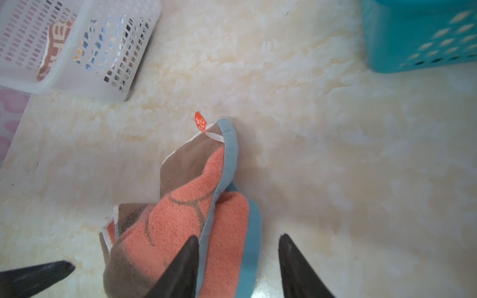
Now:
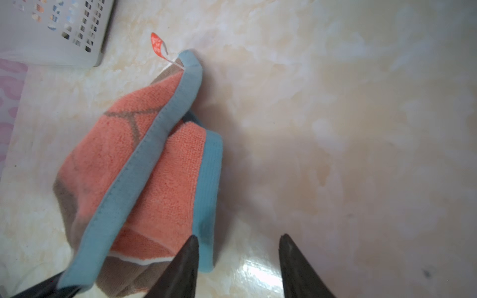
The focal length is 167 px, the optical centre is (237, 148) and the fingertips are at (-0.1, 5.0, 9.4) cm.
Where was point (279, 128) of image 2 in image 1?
[302, 186]
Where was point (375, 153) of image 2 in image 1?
[373, 214]
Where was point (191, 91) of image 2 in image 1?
[233, 163]
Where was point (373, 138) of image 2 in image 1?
[372, 203]
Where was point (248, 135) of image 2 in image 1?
[277, 187]
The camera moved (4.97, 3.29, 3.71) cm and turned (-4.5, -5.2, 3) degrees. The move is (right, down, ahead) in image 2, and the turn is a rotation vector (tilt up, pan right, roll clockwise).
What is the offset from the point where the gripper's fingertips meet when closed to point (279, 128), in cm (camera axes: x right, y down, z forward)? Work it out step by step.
In image 1: (302, 186)
Lens distortion: small
Corrected for the turn = (302, 186) rotated by (4.5, 5.2, -3) degrees = (321, 170)
Parallax in x = 321 - 279 = 42 px
Pixels from centre = 321 - 237 = 84 px
Depth = (focal length * move right - pixels from centre * move ahead) / parallax = (167 * 4.97 - 84 * 3.71) / 42 = (829.99 - 311.64) / 42 = 518.35 / 42 = 12.3 cm
Right of the camera = (x - centre x) * depth / focal length = (279 - 237) * 12.3 / 167 = 3.1 cm
Down from the camera = (y - centre y) * depth / focal length = (128 - 148) * 12.3 / 167 = -1.5 cm
Offset = (right, down, depth) - fingertips = (3.1, -1.5, 12.3) - (-0.1, 5.0, 9.4) = (3.2, -6.5, 2.9) cm
Between the fingers? no
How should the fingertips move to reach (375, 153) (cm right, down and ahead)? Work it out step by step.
In image 1: (373, 214)
Lens distortion: small, but non-square pixels can throw off triangulation
Estimated depth ≈ 10.0 cm
Right of the camera = (x - centre x) * depth / focal length = (375 - 237) * 10.0 / 167 = 8.3 cm
Down from the camera = (y - centre y) * depth / focal length = (153 - 148) * 10.0 / 167 = 0.3 cm
Offset = (right, down, depth) - fingertips = (8.3, 0.3, 10.0) - (-0.1, 5.0, 9.4) = (8.4, -4.7, 0.6) cm
Between the fingers? no
